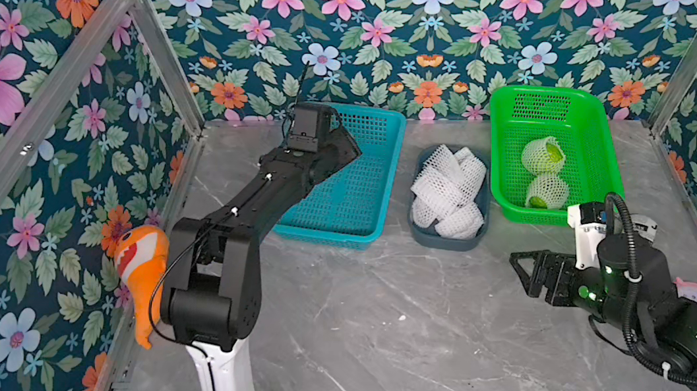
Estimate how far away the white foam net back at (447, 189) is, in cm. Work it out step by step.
Real span ≈ 19.9 cm
Edges: (446, 233), (448, 145)
Apparent span = √((448 - 446)² + (233 - 145)²) = 88 px
Focal length ≈ 480 px
Depth = focal length × real span / apparent span = 480 × 19.9 / 88 = 108.5 cm
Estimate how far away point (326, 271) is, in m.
0.970
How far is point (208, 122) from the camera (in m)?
1.247
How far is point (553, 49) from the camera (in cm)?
110.0
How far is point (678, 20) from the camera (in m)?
1.039
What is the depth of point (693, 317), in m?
0.521
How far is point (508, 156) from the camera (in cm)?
114.7
